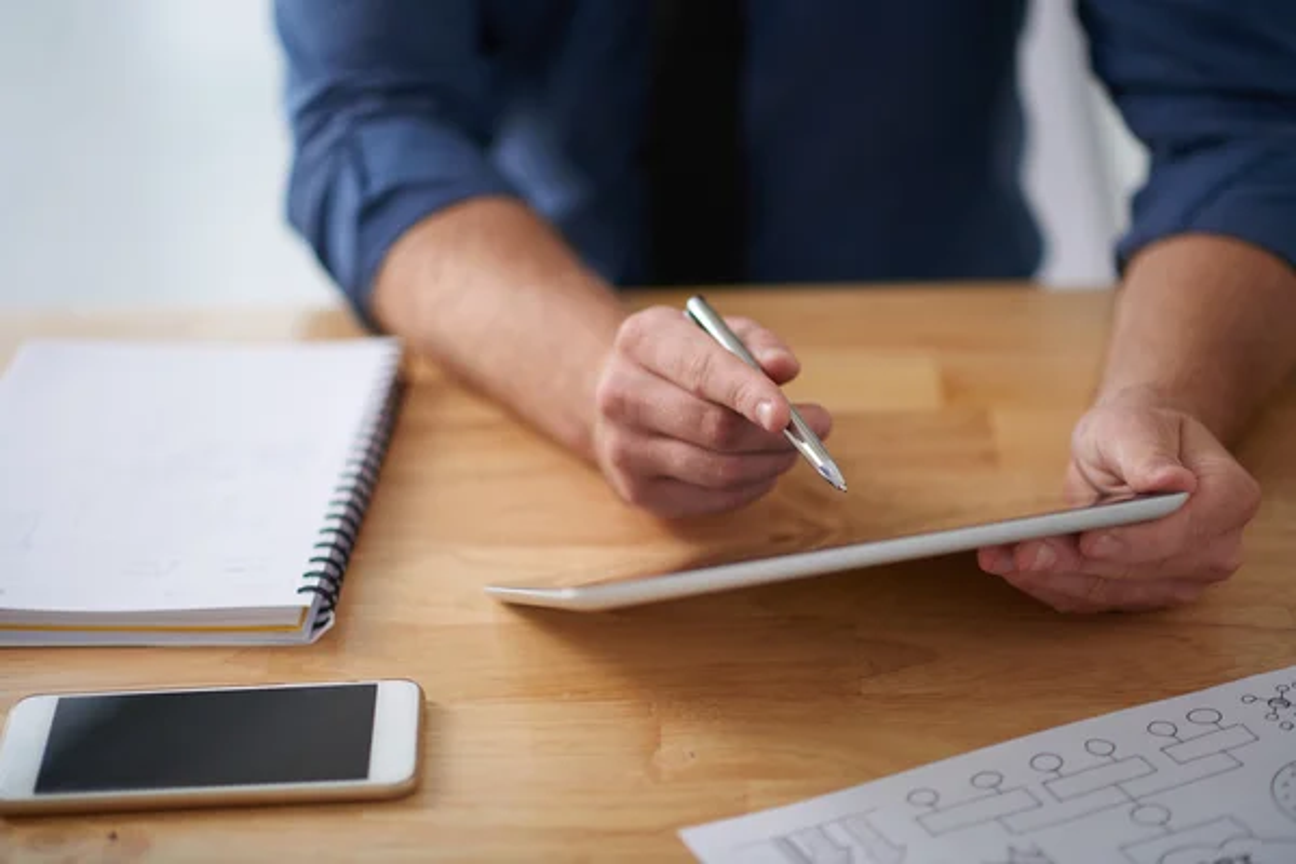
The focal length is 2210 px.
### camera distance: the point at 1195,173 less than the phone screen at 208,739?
No

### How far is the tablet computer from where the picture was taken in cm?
Roughly 73.9 centimetres

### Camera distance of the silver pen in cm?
Roughly 81.3 centimetres

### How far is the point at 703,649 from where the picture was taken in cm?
Roughly 78.8 centimetres

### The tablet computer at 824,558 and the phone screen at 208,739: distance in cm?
Roughly 21.2 centimetres

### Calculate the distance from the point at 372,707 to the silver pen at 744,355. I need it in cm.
Roughly 18.9 centimetres

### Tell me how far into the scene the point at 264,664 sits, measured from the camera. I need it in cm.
Roughly 77.6 centimetres

